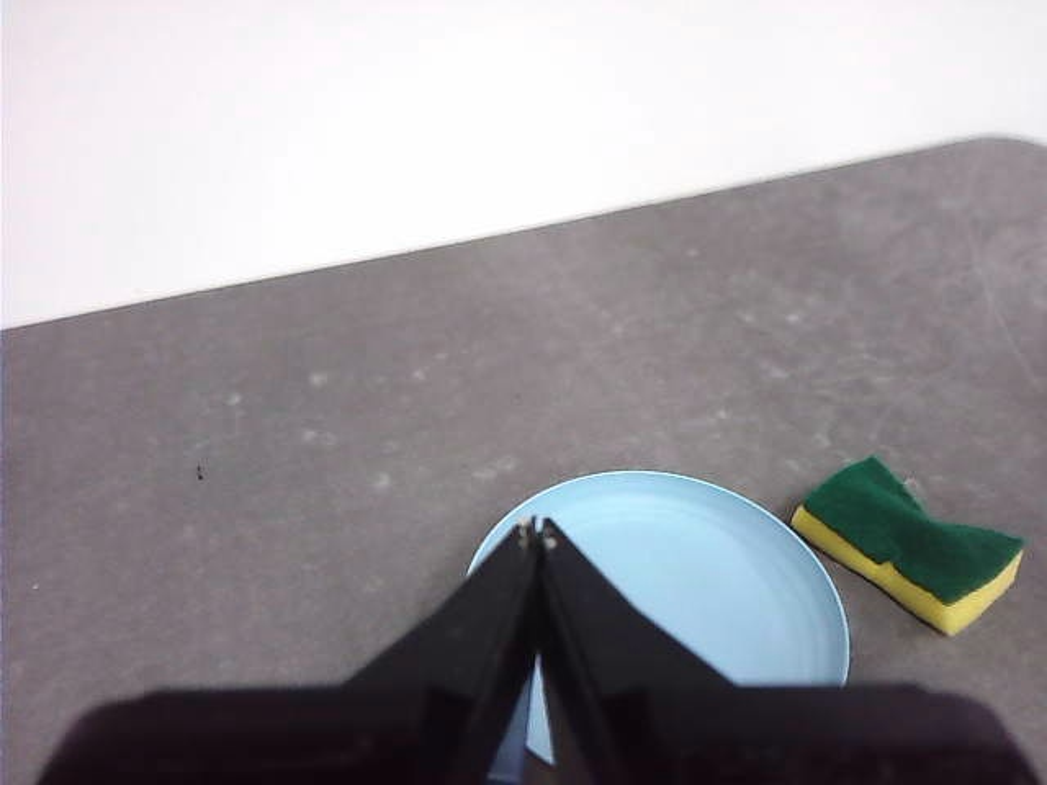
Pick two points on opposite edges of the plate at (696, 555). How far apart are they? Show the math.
Actual size ≈ 19.2 cm
Edge pixels: (527, 500), (848, 635)
Apparent size = √((848 - 527)² + (635 - 500)²) = 348 px
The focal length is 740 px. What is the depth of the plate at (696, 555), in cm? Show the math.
Distance = focal length · actual size / apparent size = 740 · 19.2 / 348 = 40.8 cm
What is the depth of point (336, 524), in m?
0.485
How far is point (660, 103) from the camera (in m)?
0.820
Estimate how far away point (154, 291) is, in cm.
72.5
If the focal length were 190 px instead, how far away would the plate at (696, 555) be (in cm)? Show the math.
Distance = focal length · actual size / apparent size = 190 · 19.2 / 348 = 10.5 cm
